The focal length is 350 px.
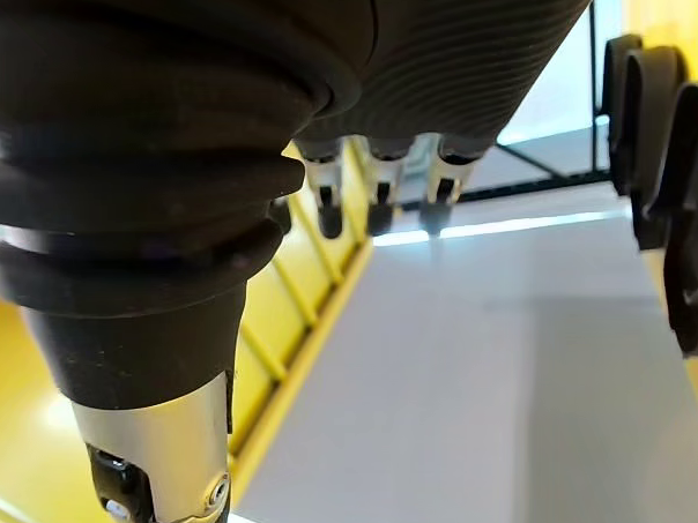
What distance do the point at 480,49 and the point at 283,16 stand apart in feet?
0.14

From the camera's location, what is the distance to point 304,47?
0.06m

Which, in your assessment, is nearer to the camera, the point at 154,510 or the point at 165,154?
the point at 165,154

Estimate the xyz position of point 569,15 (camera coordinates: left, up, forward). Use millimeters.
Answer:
(-44, 49, 71)

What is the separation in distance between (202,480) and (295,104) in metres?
0.09

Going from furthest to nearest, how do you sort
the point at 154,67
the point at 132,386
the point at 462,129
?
the point at 462,129
the point at 132,386
the point at 154,67

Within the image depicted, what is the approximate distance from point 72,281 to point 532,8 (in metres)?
0.09

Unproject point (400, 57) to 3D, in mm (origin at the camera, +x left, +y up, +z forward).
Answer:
(-11, 42, 74)

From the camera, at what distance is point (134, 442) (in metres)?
0.07

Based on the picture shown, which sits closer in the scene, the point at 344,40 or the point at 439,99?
the point at 344,40

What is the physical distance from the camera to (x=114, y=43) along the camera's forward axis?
42 mm

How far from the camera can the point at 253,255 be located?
6.6 cm

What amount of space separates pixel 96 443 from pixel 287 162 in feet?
0.24

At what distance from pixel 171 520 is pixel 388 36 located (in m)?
0.12

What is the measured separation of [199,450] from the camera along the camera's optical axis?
8.3 cm

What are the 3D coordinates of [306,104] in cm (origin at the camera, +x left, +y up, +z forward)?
(0.8, 2.9, 6.6)

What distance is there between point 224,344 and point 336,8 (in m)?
0.07

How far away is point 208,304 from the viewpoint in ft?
0.22

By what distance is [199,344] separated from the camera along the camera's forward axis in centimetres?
7.0

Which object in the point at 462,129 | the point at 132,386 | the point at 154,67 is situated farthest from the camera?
the point at 462,129

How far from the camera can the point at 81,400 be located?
0.07m

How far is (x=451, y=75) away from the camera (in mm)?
78
